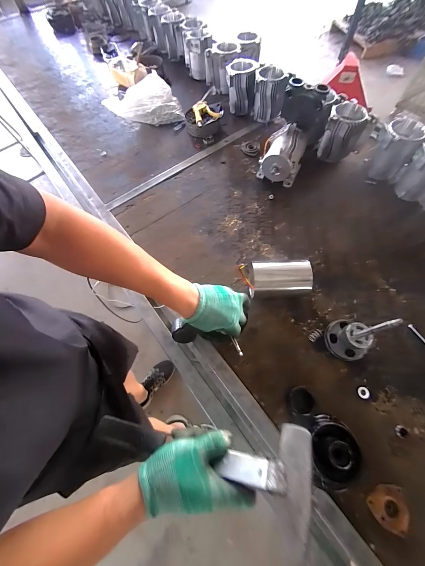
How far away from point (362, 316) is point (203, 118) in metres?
0.854

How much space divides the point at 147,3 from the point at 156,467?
174.0 cm

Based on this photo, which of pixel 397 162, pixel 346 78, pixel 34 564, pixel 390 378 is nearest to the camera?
pixel 34 564

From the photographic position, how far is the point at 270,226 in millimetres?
665

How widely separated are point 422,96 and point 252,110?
196.9 cm

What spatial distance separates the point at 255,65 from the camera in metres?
0.757

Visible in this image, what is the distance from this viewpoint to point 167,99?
2.879 ft

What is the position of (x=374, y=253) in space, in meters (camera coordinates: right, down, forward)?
(0.442, -0.081, 0.608)

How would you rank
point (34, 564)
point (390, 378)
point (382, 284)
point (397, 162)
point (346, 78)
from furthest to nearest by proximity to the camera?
point (346, 78)
point (397, 162)
point (382, 284)
point (390, 378)
point (34, 564)

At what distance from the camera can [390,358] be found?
1.645 ft

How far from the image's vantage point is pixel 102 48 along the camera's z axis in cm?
106.2

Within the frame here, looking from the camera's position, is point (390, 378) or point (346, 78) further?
point (346, 78)

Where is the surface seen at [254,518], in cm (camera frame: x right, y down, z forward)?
(19.2, 107.7, 104.3)

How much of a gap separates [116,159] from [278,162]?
0.574m

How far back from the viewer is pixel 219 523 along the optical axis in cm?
105.0

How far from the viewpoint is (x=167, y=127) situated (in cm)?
87.8

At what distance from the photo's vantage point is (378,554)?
1.258ft

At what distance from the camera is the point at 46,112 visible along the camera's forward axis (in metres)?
0.949

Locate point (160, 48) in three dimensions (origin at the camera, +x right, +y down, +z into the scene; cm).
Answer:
(-25.2, -112.8, 105.8)

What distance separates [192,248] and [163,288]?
0.307 metres

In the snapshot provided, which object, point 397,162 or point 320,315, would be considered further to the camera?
point 397,162

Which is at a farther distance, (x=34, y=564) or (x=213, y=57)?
(x=213, y=57)

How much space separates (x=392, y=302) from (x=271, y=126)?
74.4cm
